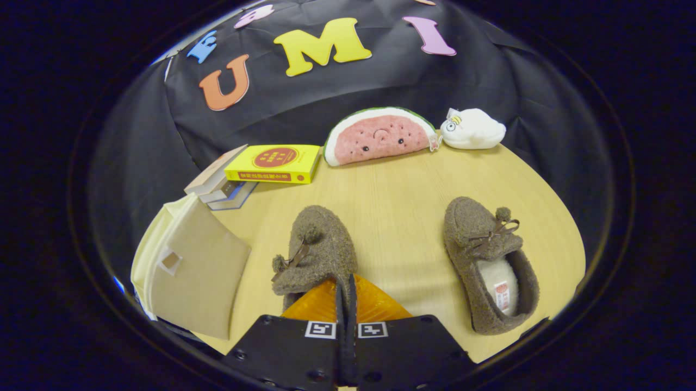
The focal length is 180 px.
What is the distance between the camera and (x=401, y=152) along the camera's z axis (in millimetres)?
451

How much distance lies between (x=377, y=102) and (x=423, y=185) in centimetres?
49.1

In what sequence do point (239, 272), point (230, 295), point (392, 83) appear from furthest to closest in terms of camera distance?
point (392, 83), point (239, 272), point (230, 295)

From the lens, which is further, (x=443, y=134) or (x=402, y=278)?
(x=443, y=134)

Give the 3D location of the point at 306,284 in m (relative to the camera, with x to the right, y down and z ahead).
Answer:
(-0.037, 0.078, 0.119)

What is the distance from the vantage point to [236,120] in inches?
24.59

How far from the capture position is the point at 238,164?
430 millimetres

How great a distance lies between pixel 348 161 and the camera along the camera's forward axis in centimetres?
46.7

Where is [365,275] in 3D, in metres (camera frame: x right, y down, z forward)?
(0.017, 0.121, 0.216)

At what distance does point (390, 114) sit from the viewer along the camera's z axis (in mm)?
391

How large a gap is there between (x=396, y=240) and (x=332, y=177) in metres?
0.26

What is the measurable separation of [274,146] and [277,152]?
55 millimetres

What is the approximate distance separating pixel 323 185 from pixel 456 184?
12.04 inches

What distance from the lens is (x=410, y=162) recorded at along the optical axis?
0.43m

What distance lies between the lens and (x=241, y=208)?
41.2cm

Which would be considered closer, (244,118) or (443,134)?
(443,134)

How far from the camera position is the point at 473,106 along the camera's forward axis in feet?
1.82

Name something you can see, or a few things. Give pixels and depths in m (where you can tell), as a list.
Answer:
- yellow book (274, 163): 0.436 m
- watermelon toy (378, 136): 0.411 m
- white soft toy (472, 128): 0.356 m
- round wooden table (402, 184): 0.362 m
- storage box (190, 271)
